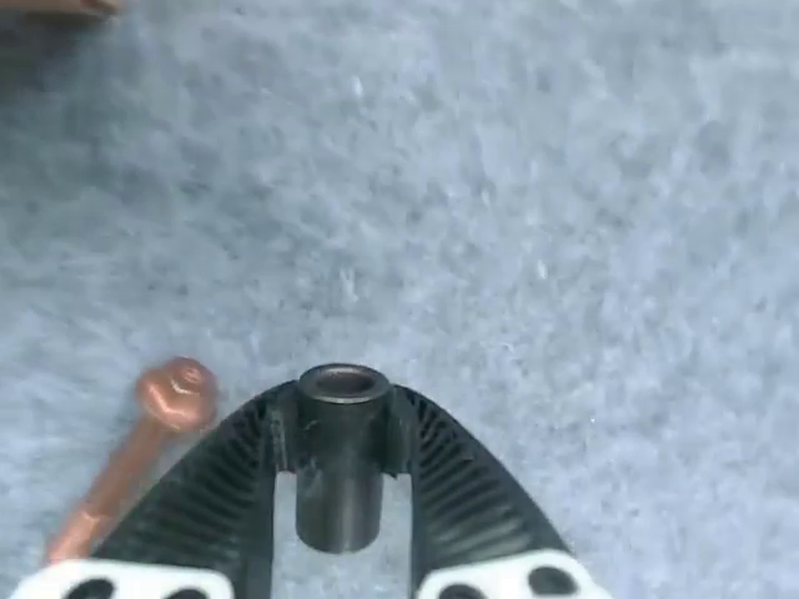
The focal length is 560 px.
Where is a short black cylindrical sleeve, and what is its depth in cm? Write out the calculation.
Pixel: (340, 479)
Edges: (341, 552), (345, 365)
Span in the image = √((345 − 341)² + (552 − 365)²) = 187 px
True span ≈ 4.0 cm
Depth = focal length × true span / span in the image = 560 × 4.0 / 187 = 12.0 cm
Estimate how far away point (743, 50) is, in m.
0.13
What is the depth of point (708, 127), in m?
0.13
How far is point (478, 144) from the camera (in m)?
0.13
